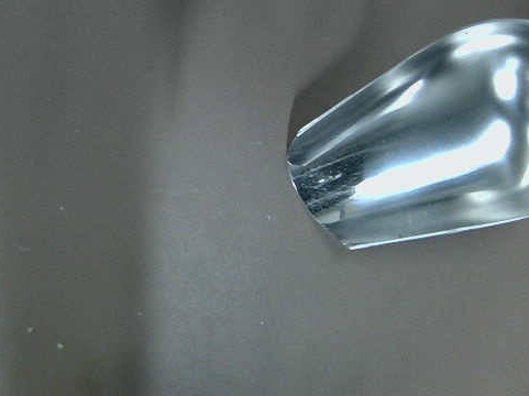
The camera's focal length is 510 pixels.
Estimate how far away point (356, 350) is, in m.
0.29
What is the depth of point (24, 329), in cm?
29.2
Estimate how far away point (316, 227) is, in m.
0.28
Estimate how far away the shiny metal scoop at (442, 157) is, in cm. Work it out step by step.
Actual span ≈ 9.4 cm
Edge pixels: (421, 50), (457, 231)
Span in pixels = √((457 − 421)² + (231 − 50)²) = 185 px
Distance = focal length × actual span / span in pixels = 510 × 9.4 / 185 = 25.9 cm
